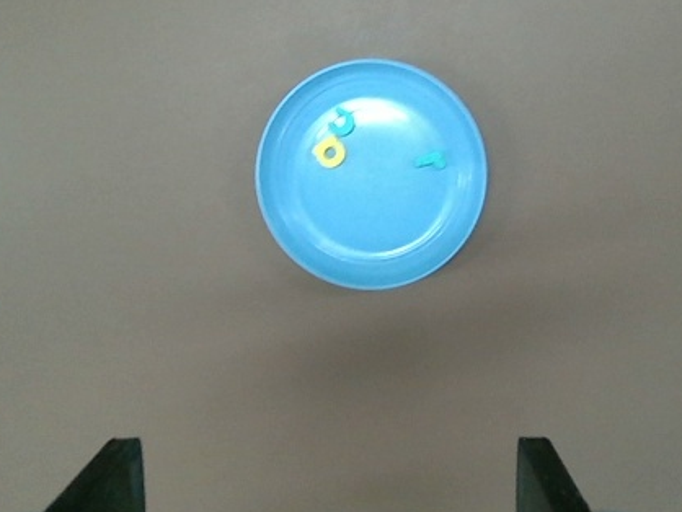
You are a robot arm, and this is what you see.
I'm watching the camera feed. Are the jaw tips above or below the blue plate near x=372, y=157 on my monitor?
below
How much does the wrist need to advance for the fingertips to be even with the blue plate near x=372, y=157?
40 centimeters
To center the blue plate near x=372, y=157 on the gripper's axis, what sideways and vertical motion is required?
right: 1 centimeter / up: 8 centimeters
